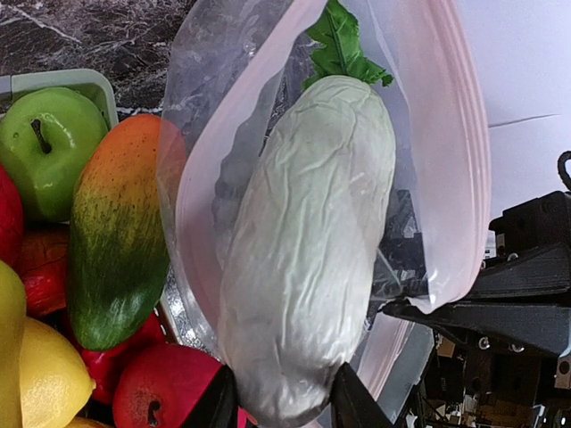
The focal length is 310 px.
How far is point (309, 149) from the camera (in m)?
0.087
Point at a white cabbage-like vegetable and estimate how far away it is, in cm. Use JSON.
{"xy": [310, 225], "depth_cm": 8.2}
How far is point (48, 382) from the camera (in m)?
0.095
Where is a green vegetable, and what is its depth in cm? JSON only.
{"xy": [340, 57], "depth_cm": 11.2}
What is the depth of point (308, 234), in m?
0.081
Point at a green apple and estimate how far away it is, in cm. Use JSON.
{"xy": [52, 129], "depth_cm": 12.2}
